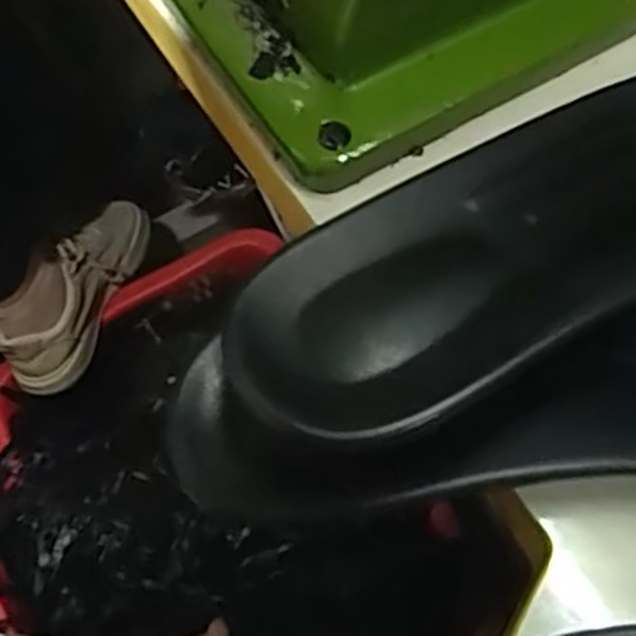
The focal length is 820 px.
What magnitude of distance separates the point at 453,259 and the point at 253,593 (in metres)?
0.577

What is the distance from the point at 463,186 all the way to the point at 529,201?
0.024 meters

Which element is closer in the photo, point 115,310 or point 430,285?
point 430,285

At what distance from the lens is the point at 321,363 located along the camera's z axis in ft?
0.793

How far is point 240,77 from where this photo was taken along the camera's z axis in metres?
0.324

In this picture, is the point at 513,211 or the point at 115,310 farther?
the point at 115,310

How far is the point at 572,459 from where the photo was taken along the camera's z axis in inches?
9.42

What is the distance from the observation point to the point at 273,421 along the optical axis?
0.766 ft

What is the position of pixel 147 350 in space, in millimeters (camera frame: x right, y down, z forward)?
(-185, 33, 951)

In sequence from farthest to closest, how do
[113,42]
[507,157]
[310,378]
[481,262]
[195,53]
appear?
[113,42] → [195,53] → [507,157] → [481,262] → [310,378]

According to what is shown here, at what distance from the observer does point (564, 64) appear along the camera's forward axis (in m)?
0.331

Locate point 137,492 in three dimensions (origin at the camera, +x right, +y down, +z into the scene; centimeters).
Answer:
(-16.4, 16.0, 81.3)

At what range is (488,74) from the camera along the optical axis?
318 millimetres

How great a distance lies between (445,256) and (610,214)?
6.4cm

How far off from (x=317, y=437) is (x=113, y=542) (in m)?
0.620

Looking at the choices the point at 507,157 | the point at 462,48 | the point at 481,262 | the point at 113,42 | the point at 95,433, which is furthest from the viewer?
the point at 95,433

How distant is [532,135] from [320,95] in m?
0.084

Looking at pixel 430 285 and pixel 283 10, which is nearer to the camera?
pixel 430 285

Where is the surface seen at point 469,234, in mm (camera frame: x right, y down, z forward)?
(51, -28, 269)

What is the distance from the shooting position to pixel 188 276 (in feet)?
3.105

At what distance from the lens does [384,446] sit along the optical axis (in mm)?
230

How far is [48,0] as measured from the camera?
0.705 meters

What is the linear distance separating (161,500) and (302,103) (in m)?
0.565
